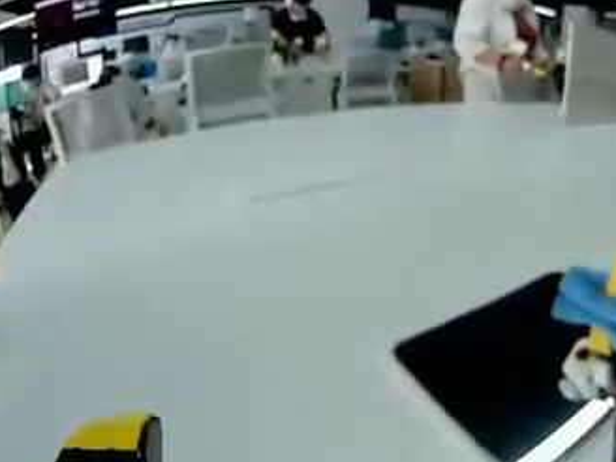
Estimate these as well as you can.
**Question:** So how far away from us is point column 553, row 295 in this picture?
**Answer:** 342 mm.

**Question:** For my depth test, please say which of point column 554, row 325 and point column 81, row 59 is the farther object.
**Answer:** Point column 81, row 59.

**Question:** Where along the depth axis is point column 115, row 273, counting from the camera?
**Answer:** 462 mm.

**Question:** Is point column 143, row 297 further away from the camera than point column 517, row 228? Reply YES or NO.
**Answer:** NO.

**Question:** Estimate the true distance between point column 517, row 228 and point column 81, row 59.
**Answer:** 3127 mm.

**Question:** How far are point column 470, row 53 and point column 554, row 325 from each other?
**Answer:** 1605 mm.

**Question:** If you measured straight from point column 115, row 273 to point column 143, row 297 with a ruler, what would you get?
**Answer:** 83 mm.

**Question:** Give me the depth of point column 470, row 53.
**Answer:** 1549 mm.

